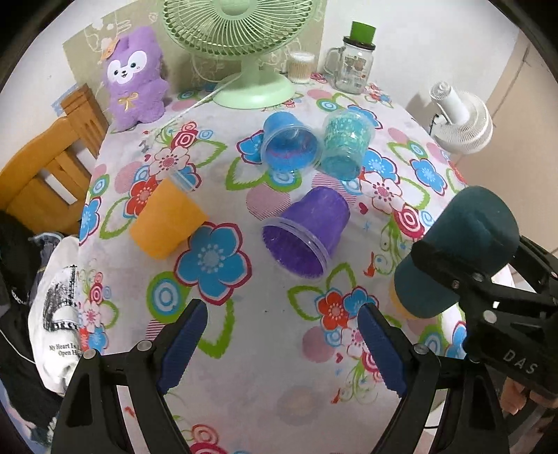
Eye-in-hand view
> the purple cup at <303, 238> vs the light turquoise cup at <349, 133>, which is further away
light turquoise cup
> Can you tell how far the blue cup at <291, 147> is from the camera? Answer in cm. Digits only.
27.9
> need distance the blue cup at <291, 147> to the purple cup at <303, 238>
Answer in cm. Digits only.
17.7
